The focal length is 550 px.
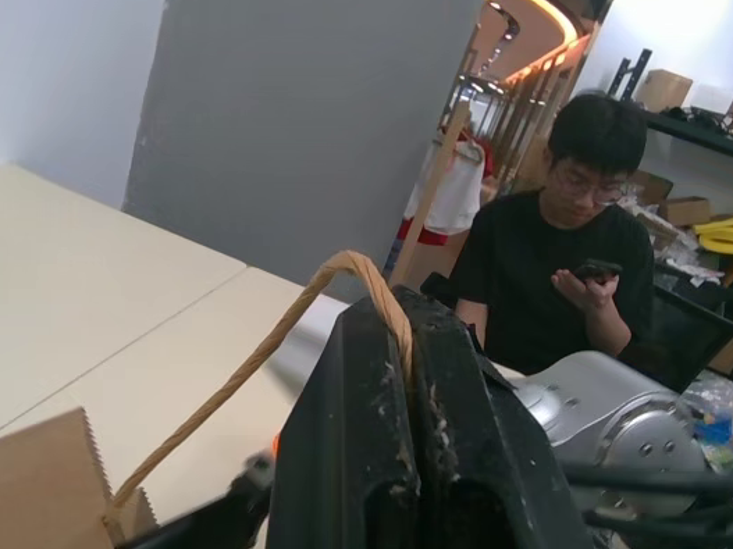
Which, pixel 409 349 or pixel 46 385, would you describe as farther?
pixel 46 385

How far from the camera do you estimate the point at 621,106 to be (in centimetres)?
90.7

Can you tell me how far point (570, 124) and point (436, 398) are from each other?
37.27 inches

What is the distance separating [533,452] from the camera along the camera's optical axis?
0.208 ft

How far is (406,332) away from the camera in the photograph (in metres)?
0.075

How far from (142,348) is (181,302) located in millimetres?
104

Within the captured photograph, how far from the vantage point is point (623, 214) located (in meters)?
1.027

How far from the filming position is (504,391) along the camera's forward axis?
6.9 cm

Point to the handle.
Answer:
(259, 352)

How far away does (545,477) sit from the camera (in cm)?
6.2

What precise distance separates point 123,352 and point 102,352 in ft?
0.055

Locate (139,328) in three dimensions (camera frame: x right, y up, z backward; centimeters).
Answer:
(-20.1, -4.8, -48.0)

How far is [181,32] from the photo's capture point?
875mm

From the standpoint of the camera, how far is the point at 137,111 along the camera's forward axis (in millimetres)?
907

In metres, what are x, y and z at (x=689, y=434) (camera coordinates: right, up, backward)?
(0.128, -0.064, -0.222)

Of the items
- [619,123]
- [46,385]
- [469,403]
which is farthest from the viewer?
[619,123]

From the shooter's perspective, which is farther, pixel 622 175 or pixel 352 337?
pixel 622 175

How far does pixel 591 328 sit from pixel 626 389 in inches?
32.22
